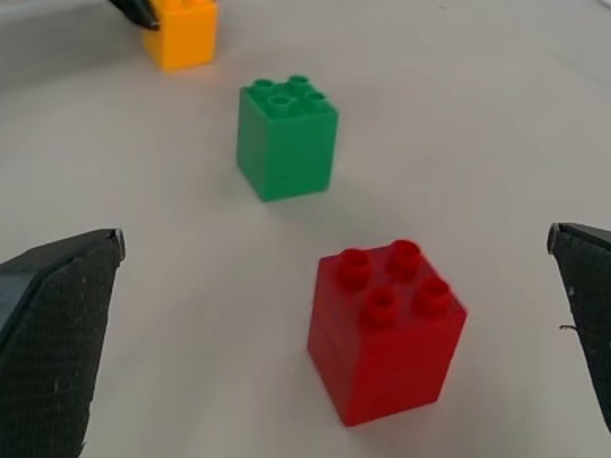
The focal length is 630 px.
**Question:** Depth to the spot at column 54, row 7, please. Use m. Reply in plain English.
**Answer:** The depth of the spot at column 54, row 7 is 0.407 meters.

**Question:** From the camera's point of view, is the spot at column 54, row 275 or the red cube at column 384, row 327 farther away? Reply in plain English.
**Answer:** Between the spot at column 54, row 275 and the red cube at column 384, row 327, the one that lies farther from the camera is the red cube at column 384, row 327.

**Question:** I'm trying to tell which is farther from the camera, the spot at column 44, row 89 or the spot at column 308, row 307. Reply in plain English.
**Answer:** Of the spot at column 44, row 89 and the spot at column 308, row 307, the one farther from the camera is the spot at column 44, row 89.

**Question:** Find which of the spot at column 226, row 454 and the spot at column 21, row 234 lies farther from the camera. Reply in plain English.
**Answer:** Of the spot at column 226, row 454 and the spot at column 21, row 234, the more remote from the camera is the spot at column 21, row 234.

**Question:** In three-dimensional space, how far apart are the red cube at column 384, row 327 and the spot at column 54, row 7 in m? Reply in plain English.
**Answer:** distance from the red cube at column 384, row 327 to the spot at column 54, row 7 is roughly 0.356 meters

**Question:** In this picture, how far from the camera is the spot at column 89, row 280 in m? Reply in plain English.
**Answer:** From the look of it, the spot at column 89, row 280 is 0.086 meters from the camera.

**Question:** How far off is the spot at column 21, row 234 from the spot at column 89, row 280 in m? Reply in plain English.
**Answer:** From the spot at column 89, row 280 to the spot at column 21, row 234 it is 0.162 meters.

